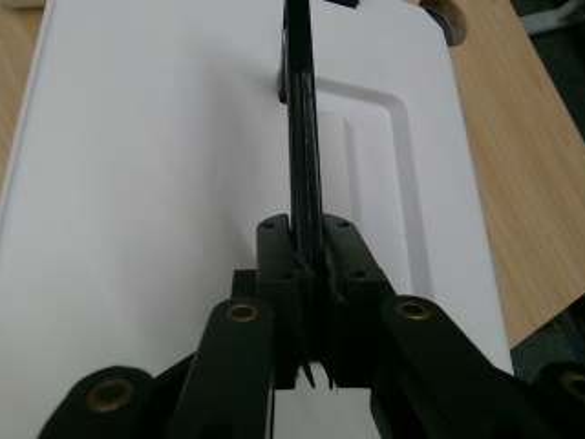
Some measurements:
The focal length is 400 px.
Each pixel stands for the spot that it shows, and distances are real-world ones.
The straight-line distance between the point at x=441, y=24 and the point at x=545, y=253 is 209 mm.
The z-distance from the camera to the point at x=527, y=308 is 303 mm.
The 3D distance between the point at x=271, y=300 and the point at x=542, y=246 comes to 314 mm.
The distance between the lens and the point at x=542, y=246 is 322 mm.
